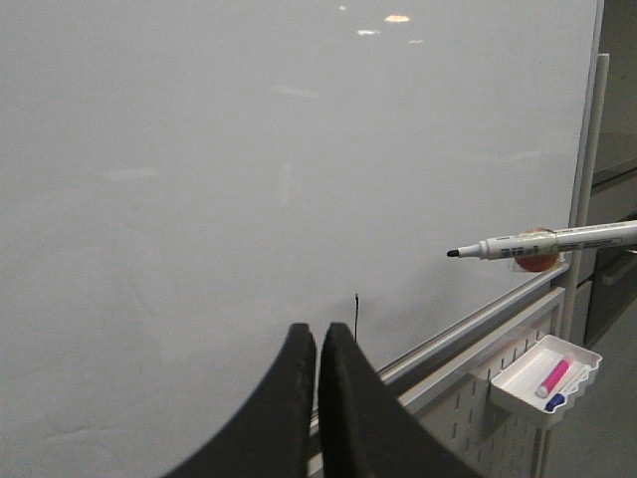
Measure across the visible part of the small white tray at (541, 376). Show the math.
Real size ≈ 9.1 cm
Edge pixels: (522, 356), (573, 404)
Apparent size = √((573 − 522)² + (404 − 356)²) = 70 px
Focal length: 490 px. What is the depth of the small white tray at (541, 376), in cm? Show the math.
Depth = focal length × real size / apparent size = 490 × 9.1 / 70 = 63.7 cm
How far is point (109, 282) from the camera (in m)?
0.271
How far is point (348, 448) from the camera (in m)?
0.067
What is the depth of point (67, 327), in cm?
26.0
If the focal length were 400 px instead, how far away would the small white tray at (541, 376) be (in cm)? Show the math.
Depth = focal length × real size / apparent size = 400 × 9.1 / 70 = 52.0 cm
